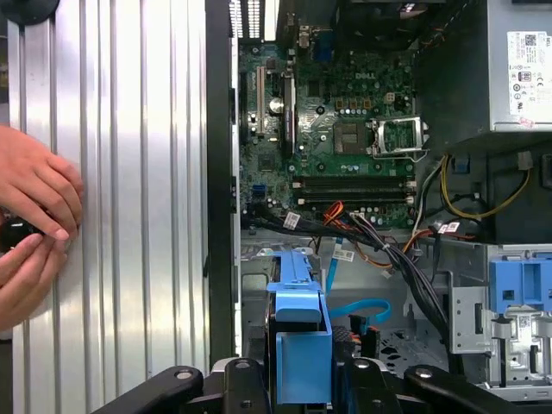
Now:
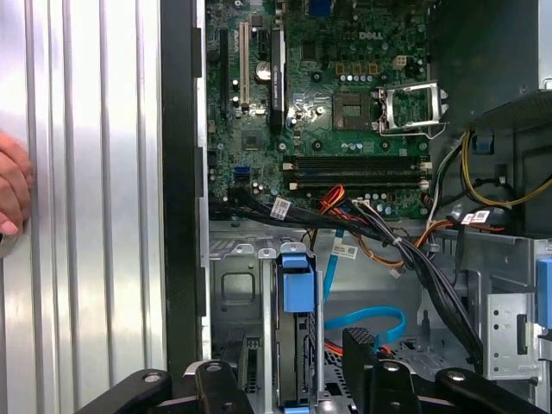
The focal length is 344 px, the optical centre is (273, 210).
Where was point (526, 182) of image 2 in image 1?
[496, 197]
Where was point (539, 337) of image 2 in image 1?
[492, 321]
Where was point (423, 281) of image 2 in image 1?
[407, 280]
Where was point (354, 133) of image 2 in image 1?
[352, 157]
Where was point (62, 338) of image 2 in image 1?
[106, 328]
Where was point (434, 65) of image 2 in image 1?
[418, 100]
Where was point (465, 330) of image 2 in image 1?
[439, 318]
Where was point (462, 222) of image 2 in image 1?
[439, 231]
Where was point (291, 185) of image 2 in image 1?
[300, 201]
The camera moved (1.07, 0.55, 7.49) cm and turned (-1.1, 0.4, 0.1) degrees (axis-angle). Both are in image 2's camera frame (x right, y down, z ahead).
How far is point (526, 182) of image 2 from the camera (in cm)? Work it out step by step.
Same point in image 1: (496, 197)
Lens distortion: small
With the camera's turn undone = (496, 197) rotated by (1.1, -0.4, -0.1) degrees = (493, 190)
Shift in x = 493 − 526 = -33 px
Pixels from centre = 493 − 273 = 220 px
Depth = (focal length × move right − pixels from centre × move ahead) / shift = (344 × 1.07 − 220 × 7.49) / (-33) = (368.08 − 1647.8) / (-33) = -1279.72 / (-33) = 38.8 cm
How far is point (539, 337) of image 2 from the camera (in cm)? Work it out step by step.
Same point in image 1: (492, 321)
Lens distortion: small
With the camera's turn undone = (492, 321) rotated by (1.1, -0.4, -0.1) degrees = (488, 313)
Shift in x = 488 − 539 = -51 px
Pixels from centre = 488 − 273 = 215 px
Depth = (focal length × move right − pixels from centre × move ahead) / shift = (344 × 1.07 − 215 × 7.49) / (-51) = (368.08 − 1610.35) / (-51) = -1242.27 / (-51) = 24.4 cm
